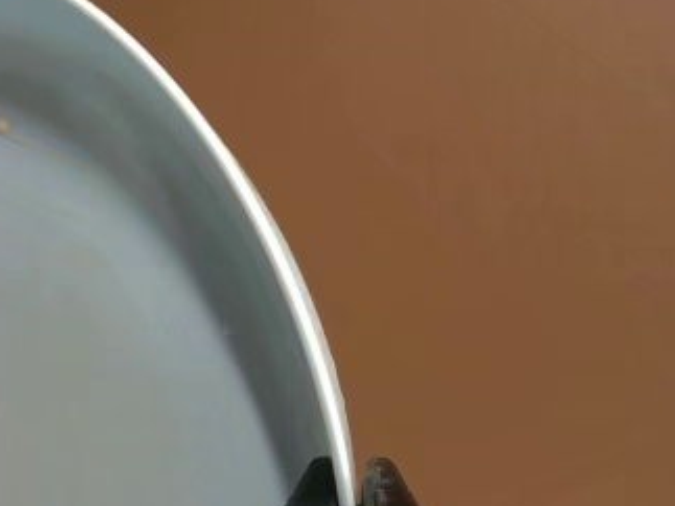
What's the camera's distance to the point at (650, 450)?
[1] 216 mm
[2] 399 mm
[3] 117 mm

[2] 399 mm

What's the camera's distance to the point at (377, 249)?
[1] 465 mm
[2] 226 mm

[1] 465 mm

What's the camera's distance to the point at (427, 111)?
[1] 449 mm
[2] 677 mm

[1] 449 mm

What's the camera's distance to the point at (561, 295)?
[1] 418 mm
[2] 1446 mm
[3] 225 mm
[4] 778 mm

[1] 418 mm

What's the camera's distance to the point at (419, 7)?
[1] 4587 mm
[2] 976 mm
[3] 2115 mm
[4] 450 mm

[4] 450 mm

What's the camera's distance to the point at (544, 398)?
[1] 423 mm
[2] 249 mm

[1] 423 mm

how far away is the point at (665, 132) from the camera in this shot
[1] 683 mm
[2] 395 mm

[2] 395 mm

